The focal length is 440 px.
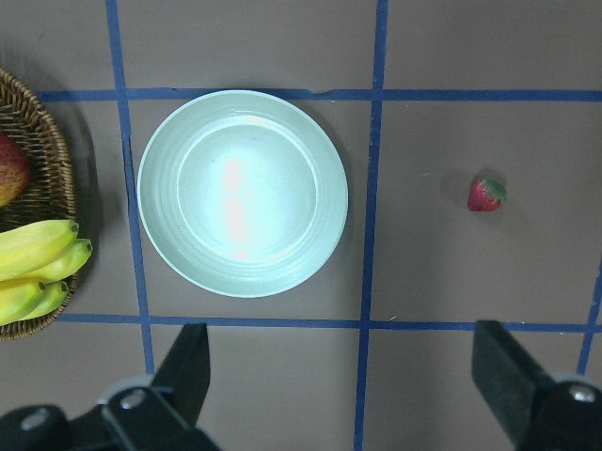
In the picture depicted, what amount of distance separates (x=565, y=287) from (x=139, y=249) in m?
0.440

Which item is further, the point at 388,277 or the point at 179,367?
the point at 388,277

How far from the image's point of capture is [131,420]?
0.300ft

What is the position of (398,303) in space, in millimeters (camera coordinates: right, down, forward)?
(94, 83, 461)

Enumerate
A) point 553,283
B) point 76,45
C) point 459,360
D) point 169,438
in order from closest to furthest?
point 169,438 < point 76,45 < point 553,283 < point 459,360

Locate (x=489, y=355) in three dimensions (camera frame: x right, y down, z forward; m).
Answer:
(0.054, 0.039, 0.131)

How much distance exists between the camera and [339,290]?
0.460 meters

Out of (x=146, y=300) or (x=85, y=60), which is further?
(x=146, y=300)

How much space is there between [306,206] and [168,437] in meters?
0.354

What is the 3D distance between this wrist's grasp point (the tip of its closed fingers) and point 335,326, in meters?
0.321

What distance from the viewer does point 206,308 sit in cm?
47.1

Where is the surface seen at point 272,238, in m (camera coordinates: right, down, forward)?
(-0.036, 0.014, 0.438)

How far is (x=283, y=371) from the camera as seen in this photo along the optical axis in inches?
19.30

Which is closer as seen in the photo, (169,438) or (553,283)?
(169,438)

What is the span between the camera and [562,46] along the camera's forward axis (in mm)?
386

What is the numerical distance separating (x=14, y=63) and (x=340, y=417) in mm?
494

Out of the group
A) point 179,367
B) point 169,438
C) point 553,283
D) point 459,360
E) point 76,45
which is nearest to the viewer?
point 169,438

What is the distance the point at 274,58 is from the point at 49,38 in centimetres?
20.6

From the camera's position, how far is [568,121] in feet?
1.326

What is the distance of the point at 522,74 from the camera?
0.394 metres

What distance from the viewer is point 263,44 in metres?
0.394

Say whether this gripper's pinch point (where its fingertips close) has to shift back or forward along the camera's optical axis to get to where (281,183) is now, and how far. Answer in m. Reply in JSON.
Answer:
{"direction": "forward", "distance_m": 0.264}

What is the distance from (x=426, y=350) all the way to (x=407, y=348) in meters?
0.021

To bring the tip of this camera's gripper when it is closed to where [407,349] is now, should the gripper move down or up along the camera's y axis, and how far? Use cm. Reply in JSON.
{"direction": "down", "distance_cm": 9.7}

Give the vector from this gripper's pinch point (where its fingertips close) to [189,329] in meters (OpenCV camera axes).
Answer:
(-0.049, -0.006, -0.022)

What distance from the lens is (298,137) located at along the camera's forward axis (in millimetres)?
406

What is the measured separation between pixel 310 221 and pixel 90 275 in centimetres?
24.2
